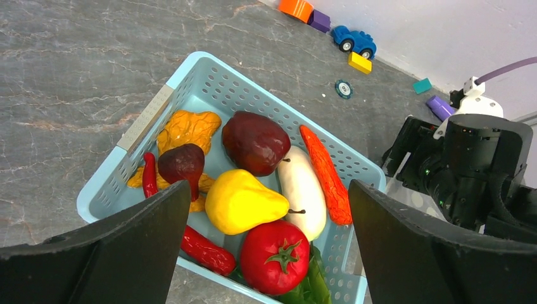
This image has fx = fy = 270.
Looking at this image, would you say the white radish at [303, 193] sits to the right of the gripper?
1. No 2. Yes
Answer: 2.
Given the red tomato at [275, 251], is the white radish at [303, 193] down or up from it in the picture?
1. up 2. down
Answer: 1.
Does the orange carrot at [334, 190] lie more than 20 in away from the gripper's fingertips in a direct line?
1. Yes 2. No
Answer: 2.
